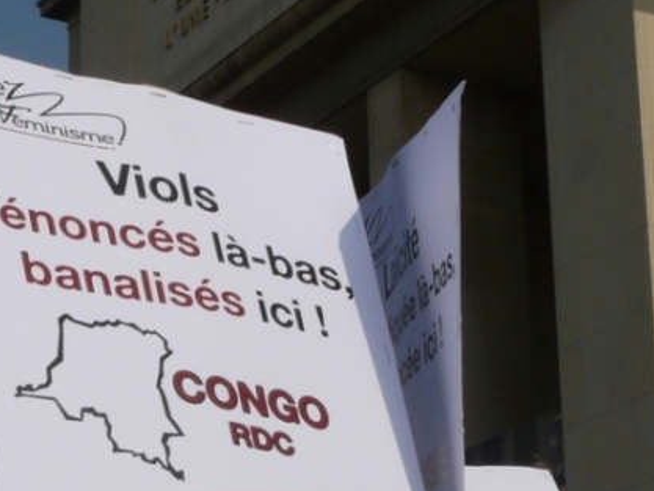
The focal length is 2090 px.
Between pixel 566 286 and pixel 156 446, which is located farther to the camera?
pixel 566 286

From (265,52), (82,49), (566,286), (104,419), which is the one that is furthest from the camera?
(82,49)

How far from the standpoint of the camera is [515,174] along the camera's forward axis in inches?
939

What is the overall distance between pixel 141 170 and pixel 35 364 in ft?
2.14

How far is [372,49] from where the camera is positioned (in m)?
23.0

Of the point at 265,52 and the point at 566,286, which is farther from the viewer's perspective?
the point at 265,52

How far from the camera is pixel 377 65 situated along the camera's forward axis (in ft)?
75.2

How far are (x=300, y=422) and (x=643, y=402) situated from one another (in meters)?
13.8

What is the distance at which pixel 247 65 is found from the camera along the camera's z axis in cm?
2418

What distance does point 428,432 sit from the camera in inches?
186

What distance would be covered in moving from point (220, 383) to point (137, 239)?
0.37 m

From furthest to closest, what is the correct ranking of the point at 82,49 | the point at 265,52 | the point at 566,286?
the point at 82,49 > the point at 265,52 > the point at 566,286

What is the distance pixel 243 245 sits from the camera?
15.4 feet

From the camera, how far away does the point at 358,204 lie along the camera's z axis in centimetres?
503

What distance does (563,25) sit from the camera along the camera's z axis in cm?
2023

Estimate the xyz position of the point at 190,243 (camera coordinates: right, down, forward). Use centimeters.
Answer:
(-30, 0, 457)

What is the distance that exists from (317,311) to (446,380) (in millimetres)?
340

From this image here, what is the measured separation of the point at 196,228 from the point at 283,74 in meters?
19.4

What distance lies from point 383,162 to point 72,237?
60.8 feet

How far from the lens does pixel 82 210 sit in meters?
4.46

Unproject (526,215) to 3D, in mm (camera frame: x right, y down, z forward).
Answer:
(2464, -368, 25834)

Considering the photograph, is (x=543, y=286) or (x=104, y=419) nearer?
(x=104, y=419)

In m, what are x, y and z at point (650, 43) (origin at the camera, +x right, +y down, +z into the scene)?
(2.98, -1.86, 19.31)
